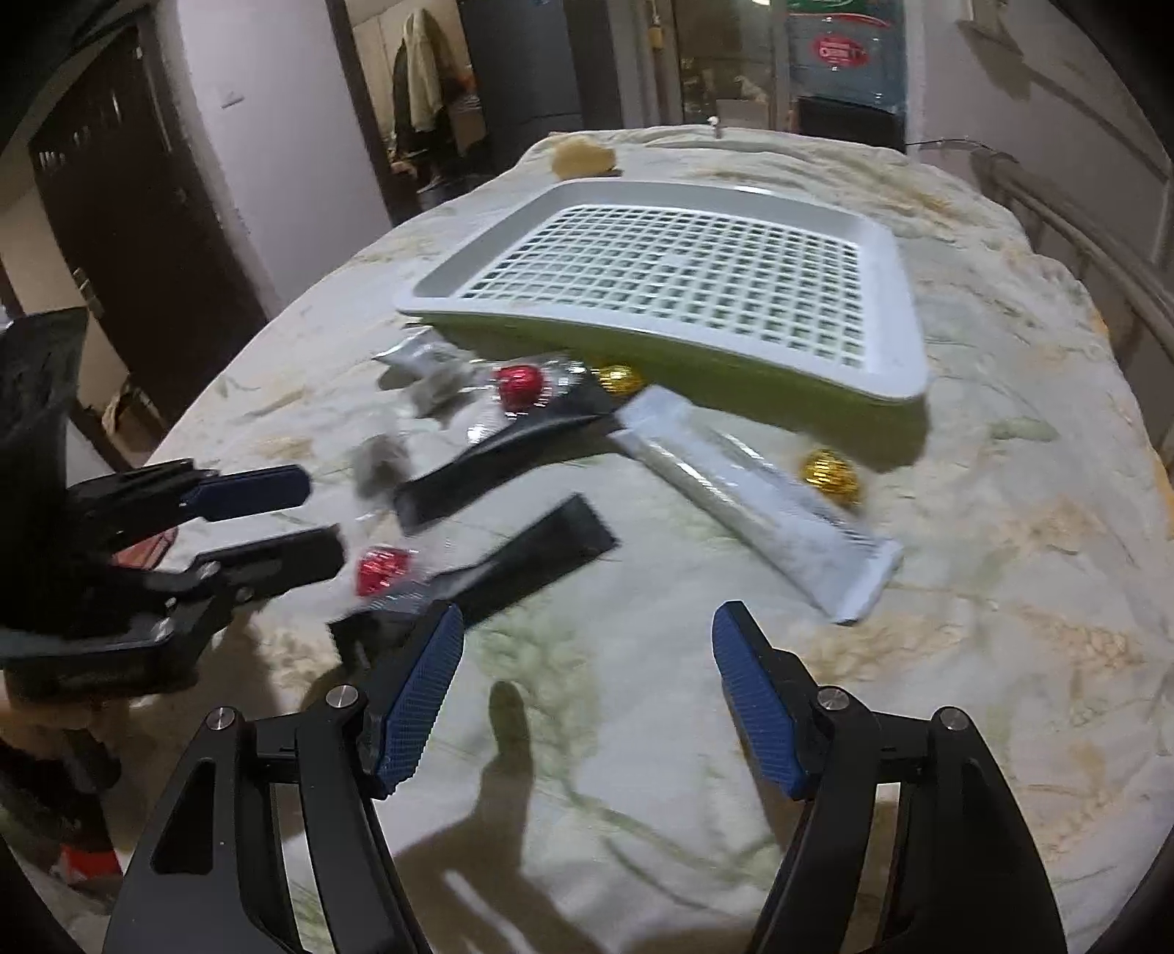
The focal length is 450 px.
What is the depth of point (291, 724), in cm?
6.5
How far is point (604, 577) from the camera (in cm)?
15.9
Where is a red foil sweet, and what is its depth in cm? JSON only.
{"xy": [519, 382], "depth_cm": 20.9}
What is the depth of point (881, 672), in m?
0.117
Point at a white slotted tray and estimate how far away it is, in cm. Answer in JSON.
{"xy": [752, 273], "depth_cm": 26.1}
